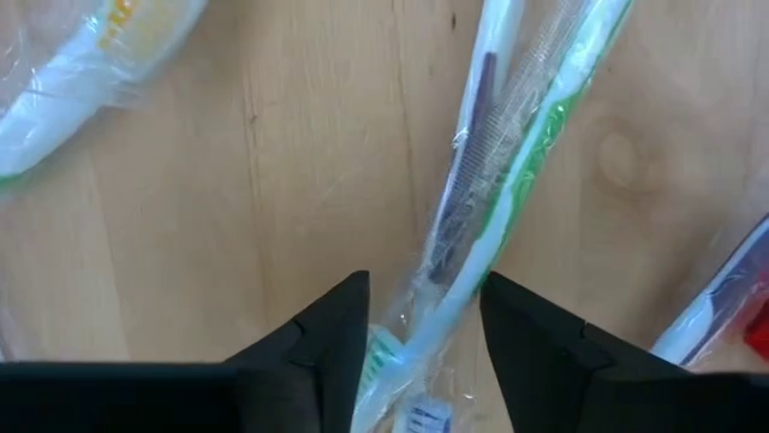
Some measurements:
fingertips—the green toothbrush at (499, 197) distance? Report lengths in cm.
3.2 cm.
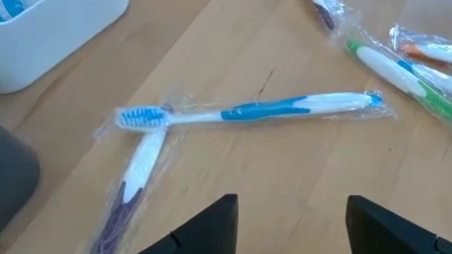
fingertips—the purple handle at (124, 204) distance? Report lengths in cm.
12.4 cm.
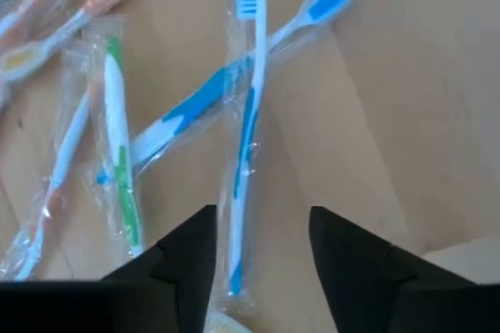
fingertips—the wrapped blue toothbrush at (247, 141) distance? Report lengths in cm.
6.7 cm.
